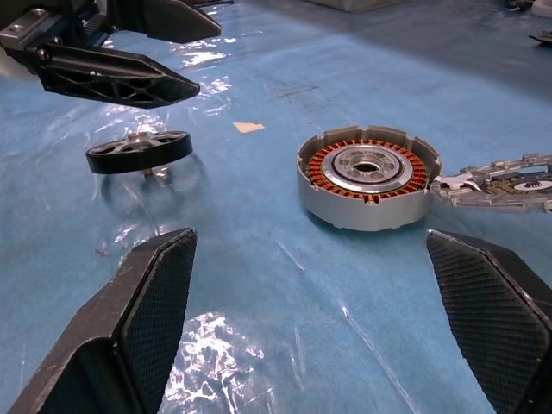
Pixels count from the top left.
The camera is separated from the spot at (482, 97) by 12.3 inches.
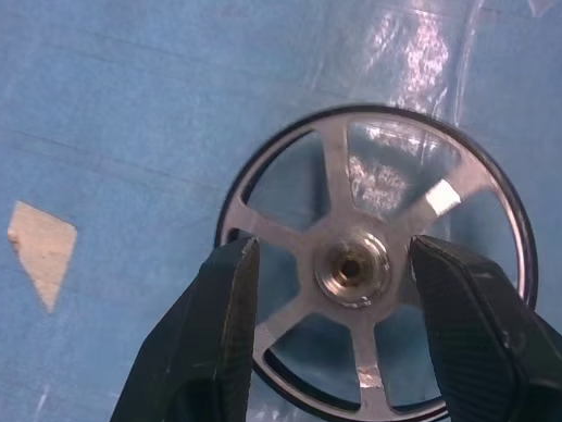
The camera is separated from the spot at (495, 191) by 4.9 inches.
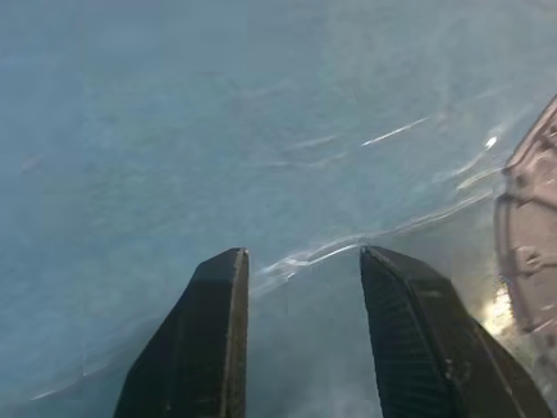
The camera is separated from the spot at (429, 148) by 8.5 inches.
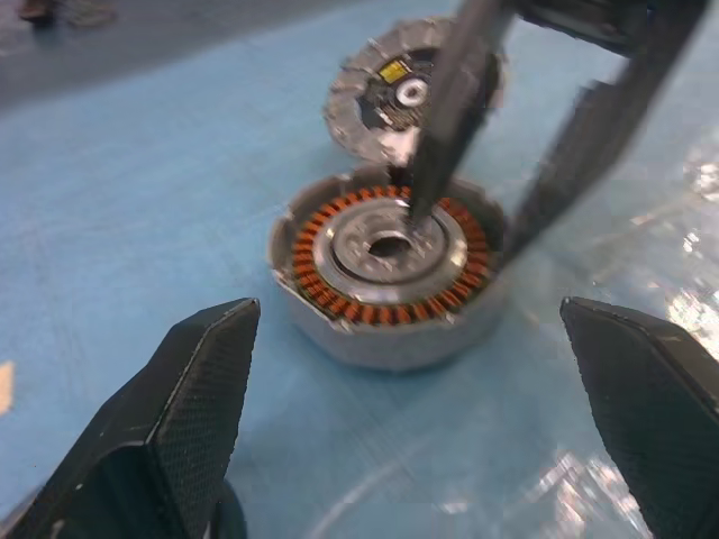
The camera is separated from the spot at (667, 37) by 4.2 inches.
